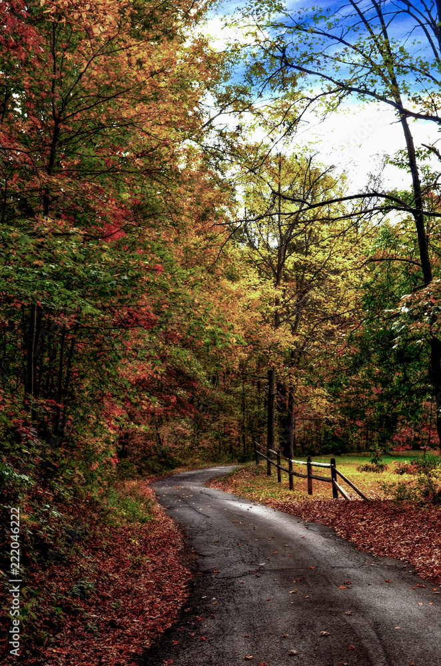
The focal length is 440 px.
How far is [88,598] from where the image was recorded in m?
6.85

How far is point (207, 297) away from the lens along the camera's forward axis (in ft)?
43.8

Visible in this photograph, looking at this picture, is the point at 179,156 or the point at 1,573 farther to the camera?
the point at 179,156

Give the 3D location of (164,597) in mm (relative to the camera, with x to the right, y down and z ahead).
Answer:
(-933, 4387, 7324)

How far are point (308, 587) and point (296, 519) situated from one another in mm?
5763

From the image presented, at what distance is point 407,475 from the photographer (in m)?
24.4

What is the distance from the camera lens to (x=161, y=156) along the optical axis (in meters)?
10.1

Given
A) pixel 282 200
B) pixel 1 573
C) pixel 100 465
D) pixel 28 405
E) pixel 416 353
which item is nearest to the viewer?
pixel 1 573

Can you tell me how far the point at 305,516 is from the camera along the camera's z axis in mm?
12836

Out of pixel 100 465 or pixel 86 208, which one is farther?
pixel 100 465

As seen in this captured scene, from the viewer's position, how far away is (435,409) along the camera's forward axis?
41.1ft

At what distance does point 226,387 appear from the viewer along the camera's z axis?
130 ft

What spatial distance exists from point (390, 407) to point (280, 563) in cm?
565

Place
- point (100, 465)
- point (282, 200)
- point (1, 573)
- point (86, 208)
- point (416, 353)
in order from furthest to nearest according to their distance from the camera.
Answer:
1. point (282, 200)
2. point (416, 353)
3. point (100, 465)
4. point (86, 208)
5. point (1, 573)

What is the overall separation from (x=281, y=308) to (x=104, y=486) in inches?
540

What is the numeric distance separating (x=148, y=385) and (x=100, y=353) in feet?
36.0

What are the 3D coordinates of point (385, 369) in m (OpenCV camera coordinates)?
(4.47, 0.98, 11.98)

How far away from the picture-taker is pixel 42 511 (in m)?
6.12

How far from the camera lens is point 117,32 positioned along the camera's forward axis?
820 cm

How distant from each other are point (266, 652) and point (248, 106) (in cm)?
886

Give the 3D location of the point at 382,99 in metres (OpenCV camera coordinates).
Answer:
(3.05, -4.39, 8.31)

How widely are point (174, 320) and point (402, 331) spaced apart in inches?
197
